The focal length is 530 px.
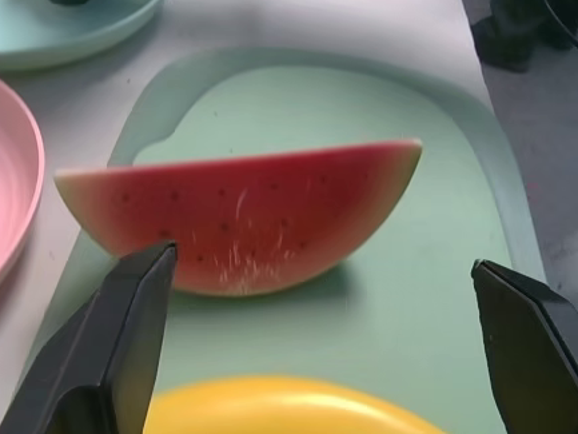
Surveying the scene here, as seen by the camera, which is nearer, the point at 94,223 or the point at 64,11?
the point at 94,223

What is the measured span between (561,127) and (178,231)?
1355mm

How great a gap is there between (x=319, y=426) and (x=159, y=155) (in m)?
0.17

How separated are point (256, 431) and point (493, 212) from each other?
0.566 ft

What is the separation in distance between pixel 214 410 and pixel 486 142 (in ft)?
0.74

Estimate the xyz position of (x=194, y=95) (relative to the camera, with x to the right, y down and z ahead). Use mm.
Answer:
(-56, -71, 315)

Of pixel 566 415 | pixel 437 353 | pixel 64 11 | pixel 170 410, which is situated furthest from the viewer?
pixel 64 11

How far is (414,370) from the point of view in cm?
21.3

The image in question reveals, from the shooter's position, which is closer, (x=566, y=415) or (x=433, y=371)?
(x=566, y=415)

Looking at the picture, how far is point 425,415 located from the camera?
0.659ft

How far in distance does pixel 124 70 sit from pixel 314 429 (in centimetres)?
24.9

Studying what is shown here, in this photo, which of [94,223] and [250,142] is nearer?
[94,223]

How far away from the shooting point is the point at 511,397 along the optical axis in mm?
103

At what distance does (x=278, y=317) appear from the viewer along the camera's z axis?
22.4cm

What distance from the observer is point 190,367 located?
0.21 meters

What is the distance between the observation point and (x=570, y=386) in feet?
0.27

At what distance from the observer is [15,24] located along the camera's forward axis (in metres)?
0.33

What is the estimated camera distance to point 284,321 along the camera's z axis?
0.731 feet

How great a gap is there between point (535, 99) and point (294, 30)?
1.22 meters

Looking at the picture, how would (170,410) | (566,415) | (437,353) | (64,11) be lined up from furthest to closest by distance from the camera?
(64,11)
(437,353)
(170,410)
(566,415)

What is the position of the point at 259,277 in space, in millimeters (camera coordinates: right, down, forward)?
(-11, 23, 203)

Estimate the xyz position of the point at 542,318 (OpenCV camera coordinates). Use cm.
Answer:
(4.6, 1.8, 9.5)

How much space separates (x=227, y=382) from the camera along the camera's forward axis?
16.5 centimetres
